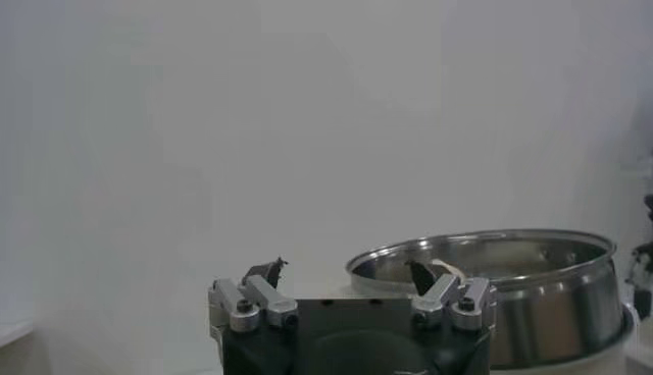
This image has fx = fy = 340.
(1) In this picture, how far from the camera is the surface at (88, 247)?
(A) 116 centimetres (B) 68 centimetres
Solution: B
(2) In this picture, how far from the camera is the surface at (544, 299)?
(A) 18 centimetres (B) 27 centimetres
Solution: B
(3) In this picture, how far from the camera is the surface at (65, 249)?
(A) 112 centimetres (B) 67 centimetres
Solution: B
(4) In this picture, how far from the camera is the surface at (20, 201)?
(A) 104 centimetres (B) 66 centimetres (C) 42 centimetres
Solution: B
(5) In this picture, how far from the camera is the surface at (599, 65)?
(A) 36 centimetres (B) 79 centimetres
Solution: B
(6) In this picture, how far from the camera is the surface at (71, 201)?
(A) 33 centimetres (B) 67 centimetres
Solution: B
